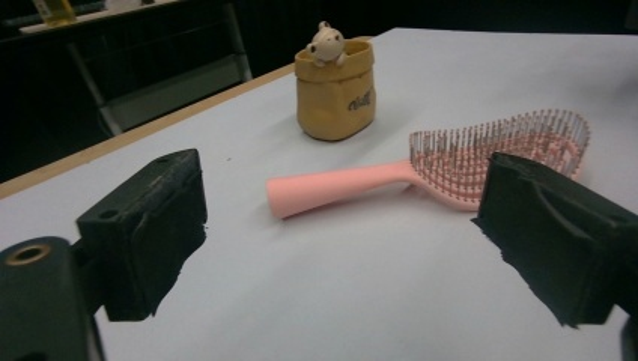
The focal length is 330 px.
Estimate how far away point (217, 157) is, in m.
0.333
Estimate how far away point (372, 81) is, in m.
0.321
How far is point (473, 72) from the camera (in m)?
0.426
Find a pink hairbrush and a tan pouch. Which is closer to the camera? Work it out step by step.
Pink hairbrush: pixel (435, 173), depth ≈ 23.0 cm
Tan pouch: pixel (336, 87), depth ≈ 29.4 cm
Depths: 23.0 < 29.4
Answer: pink hairbrush
